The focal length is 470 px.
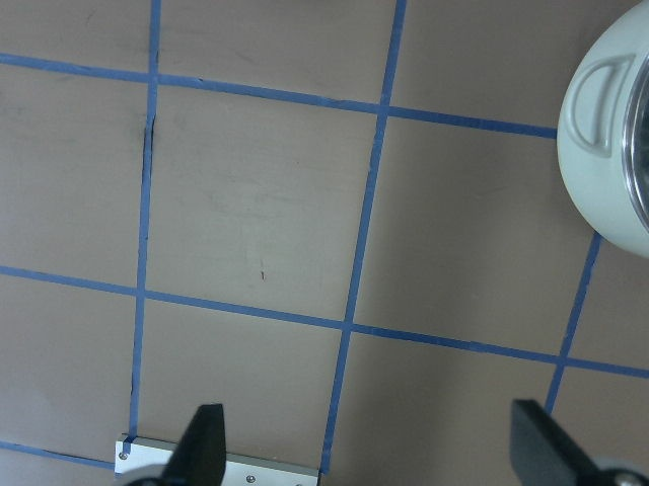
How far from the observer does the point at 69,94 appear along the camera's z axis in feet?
1.603

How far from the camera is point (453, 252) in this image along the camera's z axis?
49.5cm

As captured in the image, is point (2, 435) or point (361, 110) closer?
point (361, 110)

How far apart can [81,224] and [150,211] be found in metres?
0.082

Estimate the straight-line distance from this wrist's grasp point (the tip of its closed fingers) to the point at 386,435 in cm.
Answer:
42.9

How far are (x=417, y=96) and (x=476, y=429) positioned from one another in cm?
37.8

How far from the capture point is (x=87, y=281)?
53.6cm

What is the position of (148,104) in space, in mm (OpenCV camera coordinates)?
(-187, -142, 485)

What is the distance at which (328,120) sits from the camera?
47.5cm

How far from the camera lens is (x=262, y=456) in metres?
0.570

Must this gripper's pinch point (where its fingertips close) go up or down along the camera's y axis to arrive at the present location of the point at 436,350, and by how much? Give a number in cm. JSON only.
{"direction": "down", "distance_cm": 6.3}

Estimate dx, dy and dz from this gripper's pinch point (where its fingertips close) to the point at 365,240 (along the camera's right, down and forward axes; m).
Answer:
(0.027, -0.060, 0.339)

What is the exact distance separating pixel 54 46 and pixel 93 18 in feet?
0.170

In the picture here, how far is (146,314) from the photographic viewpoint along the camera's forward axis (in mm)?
539

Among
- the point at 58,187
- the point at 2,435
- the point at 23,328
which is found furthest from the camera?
the point at 2,435

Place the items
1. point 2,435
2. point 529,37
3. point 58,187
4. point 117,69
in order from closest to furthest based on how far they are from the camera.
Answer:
point 529,37 → point 117,69 → point 58,187 → point 2,435

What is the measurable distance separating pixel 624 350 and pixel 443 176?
276 millimetres

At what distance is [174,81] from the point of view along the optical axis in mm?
478

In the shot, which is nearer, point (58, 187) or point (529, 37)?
point (529, 37)

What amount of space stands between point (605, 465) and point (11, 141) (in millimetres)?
757

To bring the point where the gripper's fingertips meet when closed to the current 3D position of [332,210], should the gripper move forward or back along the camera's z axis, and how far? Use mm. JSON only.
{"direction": "forward", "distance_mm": 335}

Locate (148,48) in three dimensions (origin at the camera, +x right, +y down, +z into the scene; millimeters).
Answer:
(-182, -196, 472)

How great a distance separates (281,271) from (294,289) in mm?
24

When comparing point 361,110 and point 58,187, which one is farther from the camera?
point 58,187

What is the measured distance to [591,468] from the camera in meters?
0.110

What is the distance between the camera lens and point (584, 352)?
0.511m

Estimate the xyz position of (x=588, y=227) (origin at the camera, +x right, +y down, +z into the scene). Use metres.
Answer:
(0.265, -0.015, 0.479)
